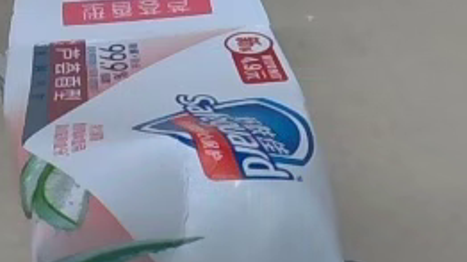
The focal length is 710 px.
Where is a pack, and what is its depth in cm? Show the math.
Position in the image: (168, 198)
Opposite edges: (33, 255), (337, 234)
Size in the image = √((337 − 33)² + (255 − 234)²) = 305 px
True size ≈ 4.0 cm
Distance = focal length × true size / size in the image = 710 × 4.0 / 305 = 9.3 cm
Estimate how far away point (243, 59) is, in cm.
12.4
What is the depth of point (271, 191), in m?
0.091
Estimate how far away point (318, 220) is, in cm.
9.1
